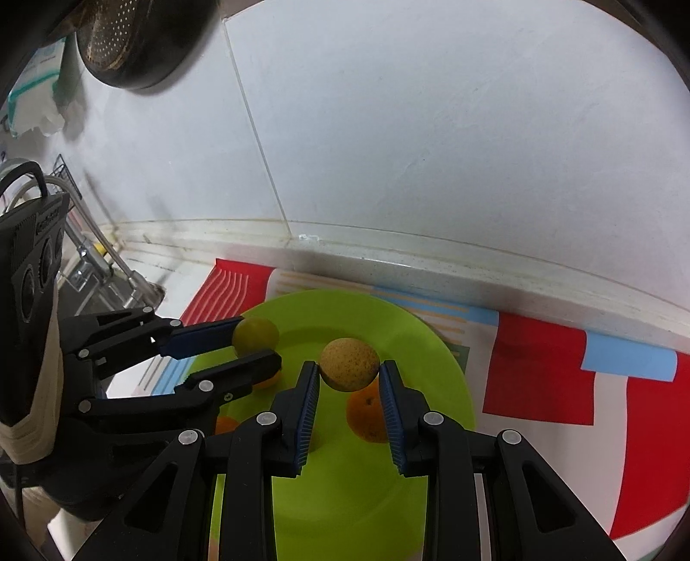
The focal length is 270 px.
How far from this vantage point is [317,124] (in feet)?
0.46

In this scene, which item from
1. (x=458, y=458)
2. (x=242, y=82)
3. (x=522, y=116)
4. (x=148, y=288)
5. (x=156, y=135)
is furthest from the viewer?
(x=148, y=288)

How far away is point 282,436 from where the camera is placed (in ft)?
0.23

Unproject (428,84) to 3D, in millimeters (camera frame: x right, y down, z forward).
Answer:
(41, -110, 100)

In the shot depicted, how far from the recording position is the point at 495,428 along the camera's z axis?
0.14 meters

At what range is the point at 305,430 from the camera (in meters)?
0.07

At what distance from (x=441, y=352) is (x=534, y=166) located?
0.431 ft

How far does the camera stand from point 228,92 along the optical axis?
0.13 metres

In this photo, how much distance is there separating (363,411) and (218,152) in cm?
22.5

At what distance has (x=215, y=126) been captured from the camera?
16.0cm

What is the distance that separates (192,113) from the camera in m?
0.15

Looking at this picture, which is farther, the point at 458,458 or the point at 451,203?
the point at 451,203

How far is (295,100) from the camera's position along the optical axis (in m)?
0.13

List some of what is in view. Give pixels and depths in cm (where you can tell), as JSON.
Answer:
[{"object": "colourful patterned mat", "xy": [539, 380], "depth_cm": 15.2}, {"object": "plate", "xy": [431, 345], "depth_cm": 17.1}, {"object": "green fruit", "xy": [255, 335], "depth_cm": 14.6}, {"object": "tan speckled fruit", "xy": [349, 365], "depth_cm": 10.9}, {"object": "dark pan", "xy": [138, 43]}]

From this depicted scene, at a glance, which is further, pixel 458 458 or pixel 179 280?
pixel 179 280

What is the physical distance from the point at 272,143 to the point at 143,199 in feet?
0.88

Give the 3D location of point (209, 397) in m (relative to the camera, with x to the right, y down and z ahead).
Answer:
(-0.059, 0.042, 0.095)

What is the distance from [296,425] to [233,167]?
0.679 ft
